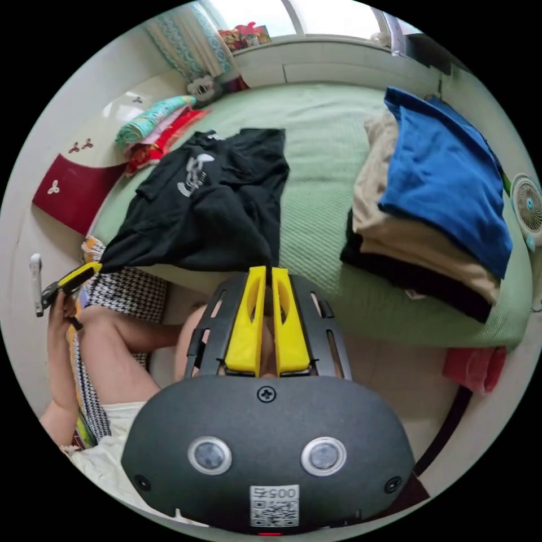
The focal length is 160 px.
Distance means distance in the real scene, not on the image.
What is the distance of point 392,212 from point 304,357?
0.507ft

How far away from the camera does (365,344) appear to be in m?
0.552

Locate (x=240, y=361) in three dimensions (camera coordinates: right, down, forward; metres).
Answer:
(-0.014, 0.037, 0.061)

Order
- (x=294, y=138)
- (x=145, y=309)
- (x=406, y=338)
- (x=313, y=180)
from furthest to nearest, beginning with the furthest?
(x=145, y=309) → (x=294, y=138) → (x=313, y=180) → (x=406, y=338)

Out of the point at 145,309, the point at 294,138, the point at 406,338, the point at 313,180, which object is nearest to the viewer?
the point at 406,338

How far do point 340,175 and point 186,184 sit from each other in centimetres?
39.8

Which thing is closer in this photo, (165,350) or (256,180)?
(256,180)

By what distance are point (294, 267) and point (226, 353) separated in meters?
0.185

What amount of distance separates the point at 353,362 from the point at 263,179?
0.707 m

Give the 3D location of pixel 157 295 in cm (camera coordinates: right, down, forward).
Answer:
(-65.2, 11.6, 75.0)

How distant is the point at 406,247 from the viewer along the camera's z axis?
0.416ft

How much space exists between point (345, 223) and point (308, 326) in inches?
8.23

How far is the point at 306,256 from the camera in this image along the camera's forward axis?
23.2cm

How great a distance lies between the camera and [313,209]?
252mm

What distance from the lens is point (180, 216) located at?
348mm

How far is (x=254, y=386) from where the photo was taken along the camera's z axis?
0.047 m

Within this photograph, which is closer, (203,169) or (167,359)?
(203,169)

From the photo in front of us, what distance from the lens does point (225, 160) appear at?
0.367 meters

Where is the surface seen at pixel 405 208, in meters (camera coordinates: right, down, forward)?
(0.123, -0.062, 0.109)

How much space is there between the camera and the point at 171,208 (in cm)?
35.9

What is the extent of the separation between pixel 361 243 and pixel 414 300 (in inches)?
4.81

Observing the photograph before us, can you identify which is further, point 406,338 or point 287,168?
point 287,168

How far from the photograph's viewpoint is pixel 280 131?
35.1 centimetres
